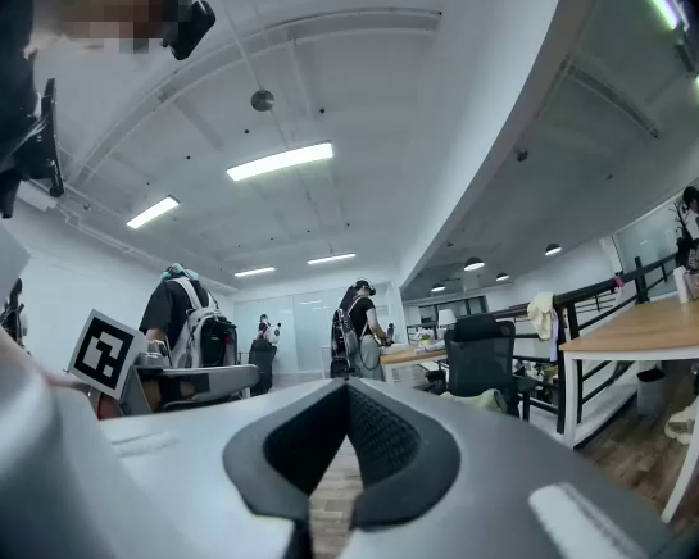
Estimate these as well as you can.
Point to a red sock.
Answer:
not in this picture
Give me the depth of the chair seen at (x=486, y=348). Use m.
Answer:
1.12
